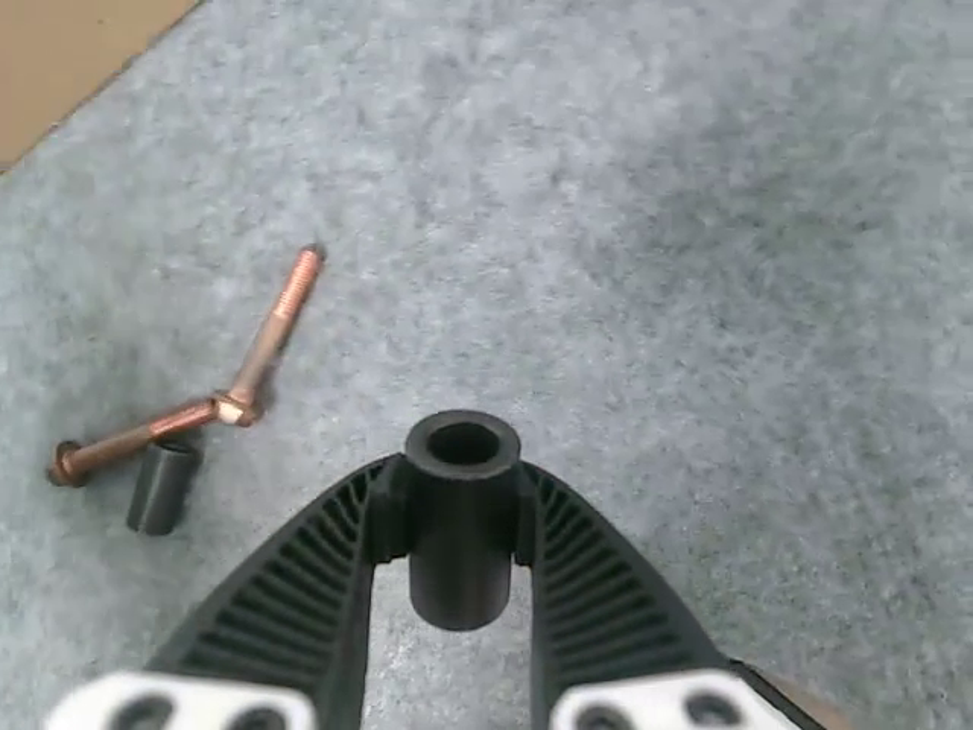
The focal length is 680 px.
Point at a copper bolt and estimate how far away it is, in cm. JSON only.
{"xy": [76, 460], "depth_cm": 27.9}
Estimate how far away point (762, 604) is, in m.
0.233
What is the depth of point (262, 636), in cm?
8.5
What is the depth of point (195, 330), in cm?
28.6
